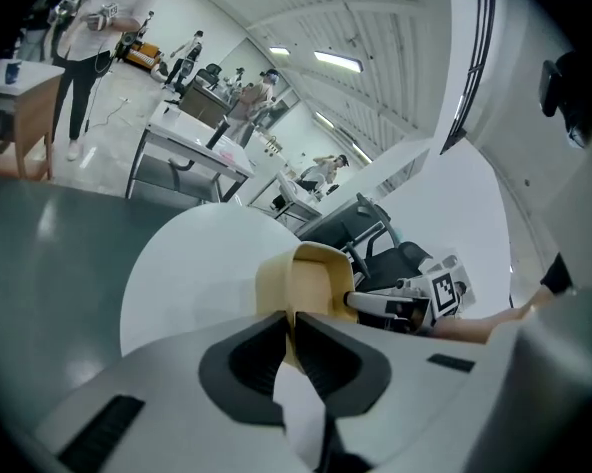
Estimate depth: the surface at 311,223. -> 2.15 m.
What's the depth to the surface at 393,155? -> 1.68 m.
how far is the surface at 359,175 from the surface at 345,200 in real life -> 0.39 m.
How far off is the surface at 359,175 from whoever took this picture? -> 1.87 m.
